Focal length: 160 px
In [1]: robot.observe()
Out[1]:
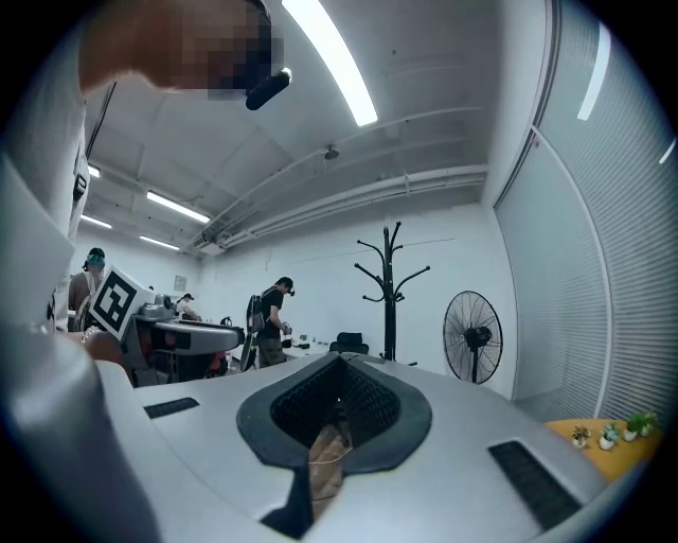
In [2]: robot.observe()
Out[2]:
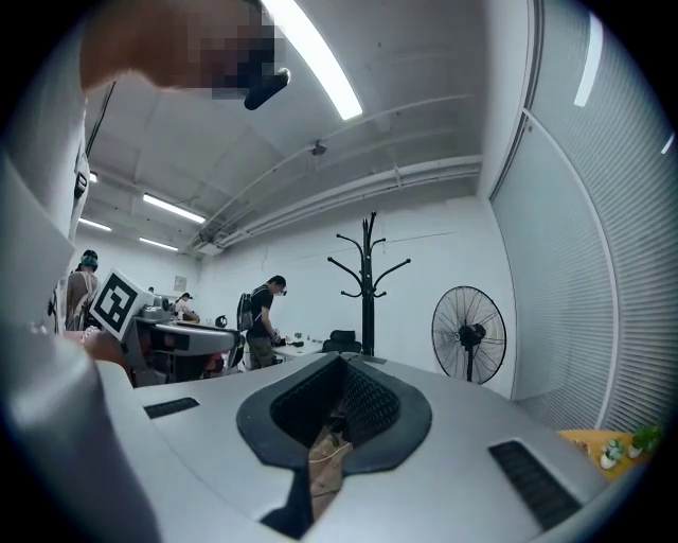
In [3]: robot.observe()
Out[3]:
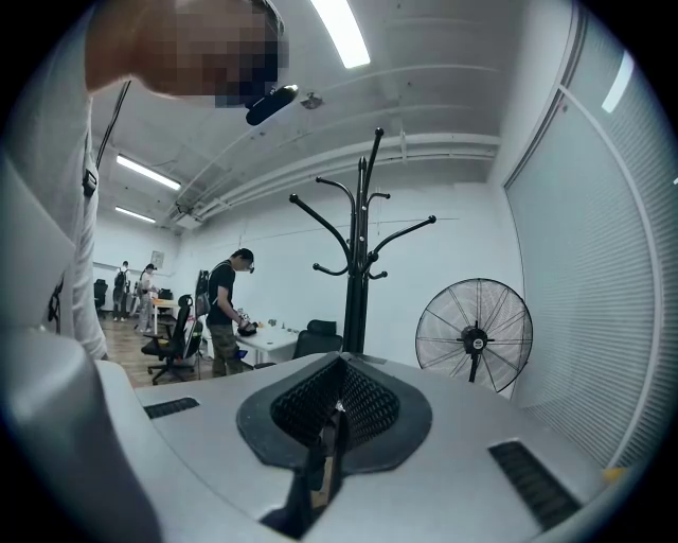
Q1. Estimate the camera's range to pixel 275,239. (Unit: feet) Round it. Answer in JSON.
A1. {"value_ft": 8}

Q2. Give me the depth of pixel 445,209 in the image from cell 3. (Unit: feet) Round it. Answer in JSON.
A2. {"value_ft": 5}

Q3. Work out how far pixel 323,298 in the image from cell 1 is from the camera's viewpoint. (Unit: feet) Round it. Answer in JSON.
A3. {"value_ft": 8}

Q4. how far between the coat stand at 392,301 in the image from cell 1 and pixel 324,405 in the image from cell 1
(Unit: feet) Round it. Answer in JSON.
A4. {"value_ft": 2}

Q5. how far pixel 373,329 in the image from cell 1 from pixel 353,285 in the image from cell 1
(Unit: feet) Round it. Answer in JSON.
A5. {"value_ft": 2}

